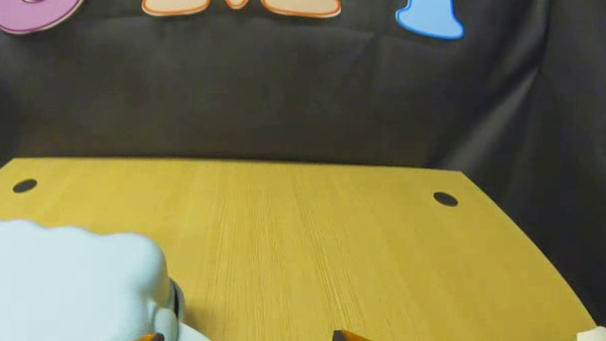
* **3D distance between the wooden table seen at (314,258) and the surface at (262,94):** 36.0 cm
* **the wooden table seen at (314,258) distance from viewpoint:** 41.5 cm
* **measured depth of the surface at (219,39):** 52.5 cm
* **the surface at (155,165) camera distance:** 60.8 cm
